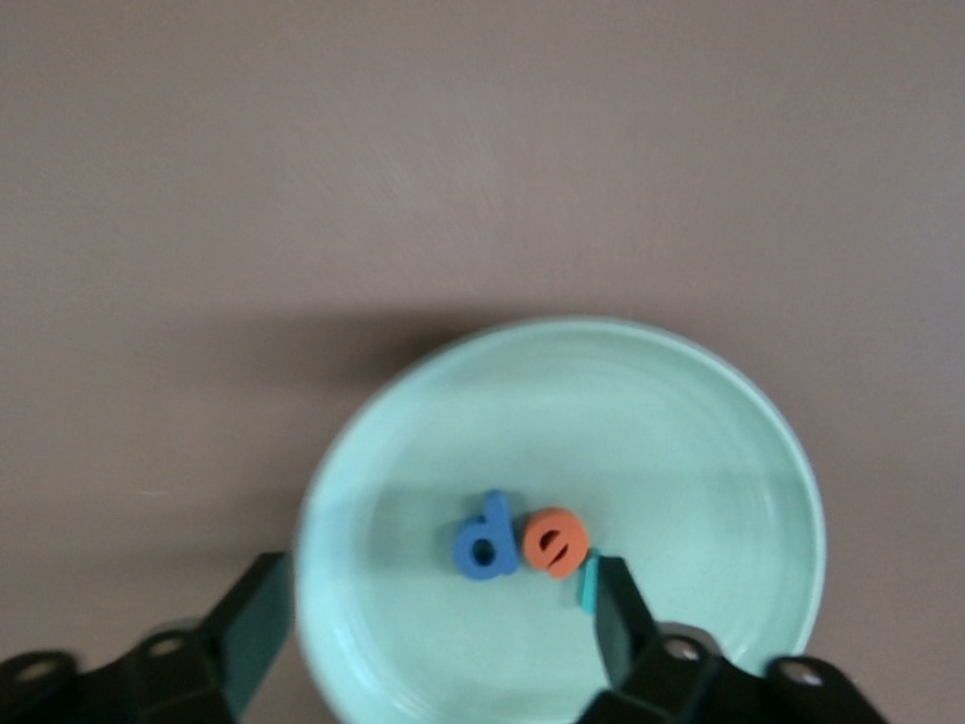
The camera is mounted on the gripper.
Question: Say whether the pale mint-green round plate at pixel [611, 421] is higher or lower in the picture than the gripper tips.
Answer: higher

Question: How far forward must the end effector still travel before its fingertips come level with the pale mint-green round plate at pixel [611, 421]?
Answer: about 7.5 centimeters

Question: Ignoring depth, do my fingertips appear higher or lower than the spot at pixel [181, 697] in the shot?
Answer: higher

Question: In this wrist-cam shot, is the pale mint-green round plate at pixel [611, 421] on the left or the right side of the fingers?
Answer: right

